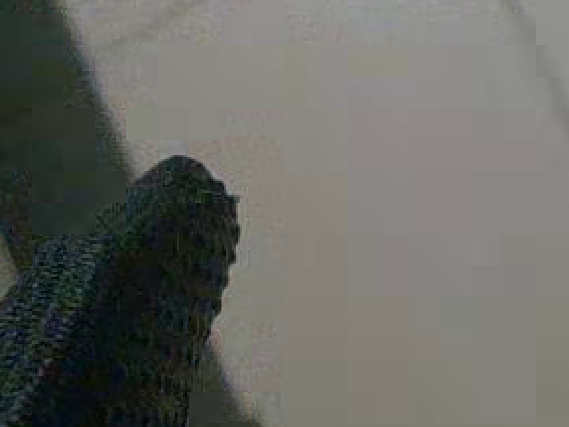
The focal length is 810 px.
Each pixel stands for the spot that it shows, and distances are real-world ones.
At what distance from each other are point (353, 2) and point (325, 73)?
0.069 m

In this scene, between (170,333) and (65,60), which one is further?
(65,60)

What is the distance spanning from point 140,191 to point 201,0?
2.333 ft

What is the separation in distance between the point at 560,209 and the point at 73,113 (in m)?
0.498

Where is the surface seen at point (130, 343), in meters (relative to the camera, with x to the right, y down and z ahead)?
(-0.014, 0.012, 0.082)

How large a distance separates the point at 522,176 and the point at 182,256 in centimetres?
62.1

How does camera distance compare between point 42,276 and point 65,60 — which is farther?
point 65,60

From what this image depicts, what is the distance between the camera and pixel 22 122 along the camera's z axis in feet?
2.898

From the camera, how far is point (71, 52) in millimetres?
854

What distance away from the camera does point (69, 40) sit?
854 millimetres

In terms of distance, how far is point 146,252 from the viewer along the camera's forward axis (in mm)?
86

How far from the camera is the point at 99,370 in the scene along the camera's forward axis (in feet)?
0.252

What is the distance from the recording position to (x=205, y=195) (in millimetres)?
102

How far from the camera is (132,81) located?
32.55 inches

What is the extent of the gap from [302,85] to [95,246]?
67.5 centimetres

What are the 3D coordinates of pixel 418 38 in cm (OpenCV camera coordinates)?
(11.8, -15.5, 69.5)

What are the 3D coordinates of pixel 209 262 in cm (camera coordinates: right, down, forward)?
(-0.9, 0.6, 10.2)

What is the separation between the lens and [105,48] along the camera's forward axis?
0.837 meters

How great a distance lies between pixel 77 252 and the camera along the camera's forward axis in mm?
82
